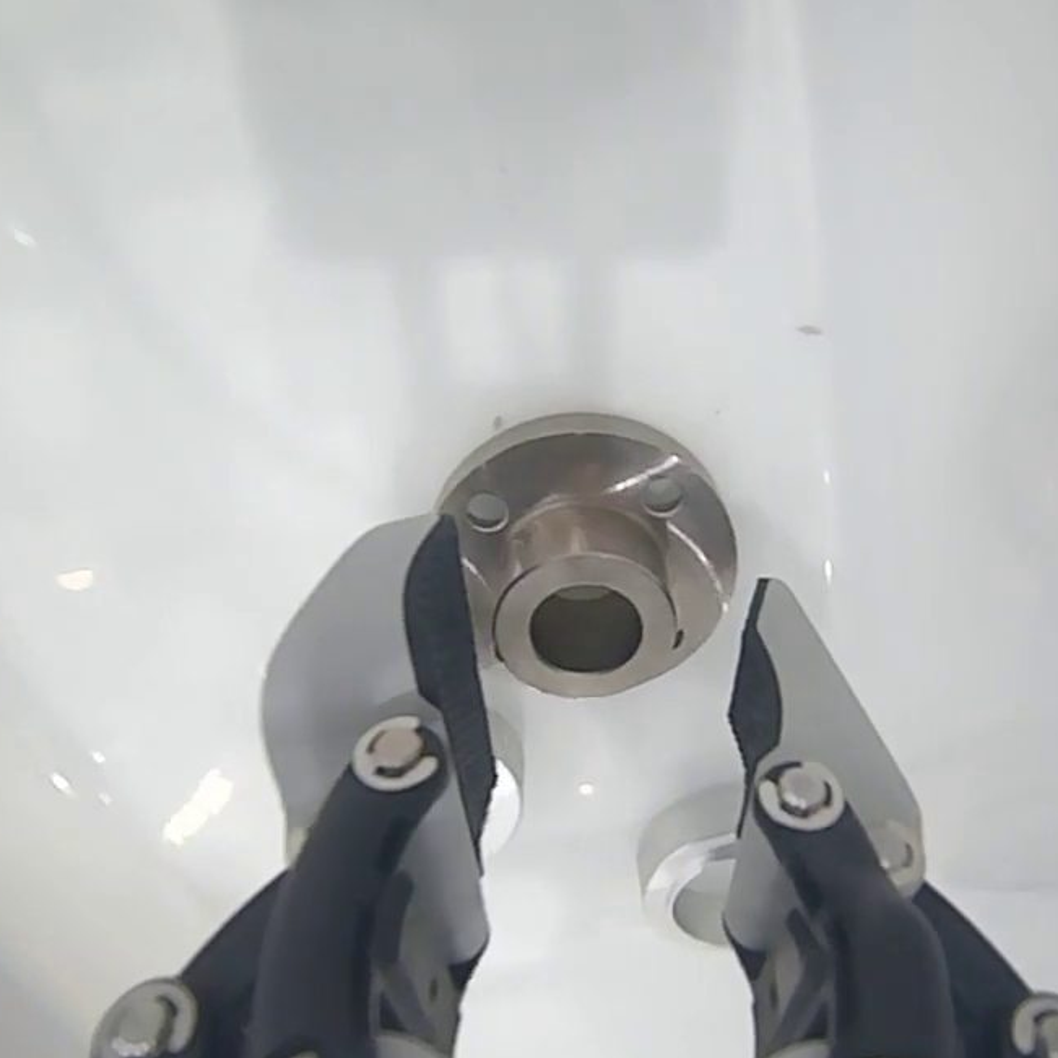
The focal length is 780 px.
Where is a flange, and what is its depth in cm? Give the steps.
Location: (696, 530)
Edges: (551, 417), (640, 685)
Span in pixels = √((640 - 551)² + (685 - 417)²) = 282 px
True span ≈ 4.9 cm
Distance from the camera = focal length × true span / span in pixels = 780 × 4.9 / 282 = 13.6 cm
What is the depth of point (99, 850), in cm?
18.9
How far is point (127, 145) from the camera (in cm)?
10.7
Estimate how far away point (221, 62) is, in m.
0.10
